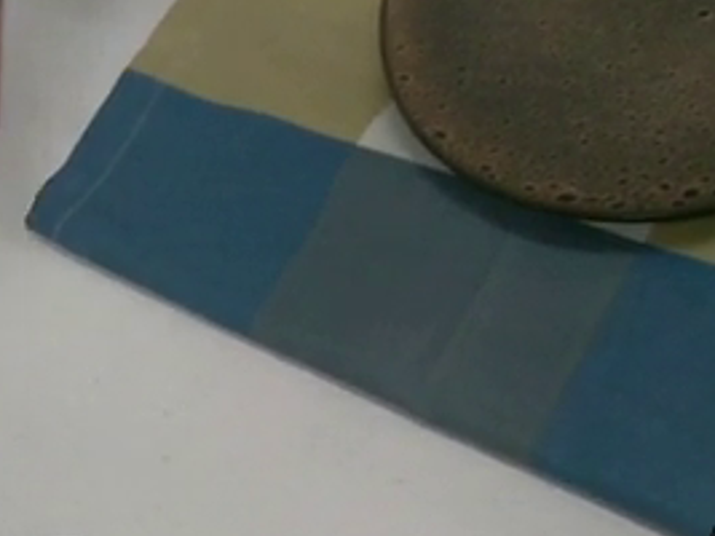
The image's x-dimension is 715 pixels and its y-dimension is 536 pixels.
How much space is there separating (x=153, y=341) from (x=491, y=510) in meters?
0.177

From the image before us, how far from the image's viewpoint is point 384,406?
407mm

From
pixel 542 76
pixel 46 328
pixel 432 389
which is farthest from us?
pixel 46 328

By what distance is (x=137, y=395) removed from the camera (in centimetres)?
45.8

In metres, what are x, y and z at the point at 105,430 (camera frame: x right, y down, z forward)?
(-0.107, 0.070, 0.456)

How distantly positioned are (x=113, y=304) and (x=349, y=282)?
118mm

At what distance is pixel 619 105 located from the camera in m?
0.423

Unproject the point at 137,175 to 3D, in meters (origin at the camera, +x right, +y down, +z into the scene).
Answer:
(-0.102, -0.042, 0.517)

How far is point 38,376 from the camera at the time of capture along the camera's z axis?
0.486 metres

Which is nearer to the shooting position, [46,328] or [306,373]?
[306,373]

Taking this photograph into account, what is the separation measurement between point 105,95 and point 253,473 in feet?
0.767

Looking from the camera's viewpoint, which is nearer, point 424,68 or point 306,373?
point 306,373

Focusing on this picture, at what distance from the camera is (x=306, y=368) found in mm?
429

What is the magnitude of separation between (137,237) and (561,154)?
0.198m

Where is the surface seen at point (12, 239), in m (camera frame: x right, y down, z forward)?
(-0.168, -0.012, 0.536)

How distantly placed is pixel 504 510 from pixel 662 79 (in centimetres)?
18.1

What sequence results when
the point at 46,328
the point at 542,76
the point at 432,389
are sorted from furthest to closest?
the point at 46,328 > the point at 542,76 > the point at 432,389

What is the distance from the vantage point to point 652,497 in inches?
13.65

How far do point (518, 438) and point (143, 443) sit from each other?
0.535ft

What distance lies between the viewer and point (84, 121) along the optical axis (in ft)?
1.824

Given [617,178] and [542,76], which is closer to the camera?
[617,178]

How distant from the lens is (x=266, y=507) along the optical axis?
0.406 meters

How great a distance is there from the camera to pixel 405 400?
15.84 inches
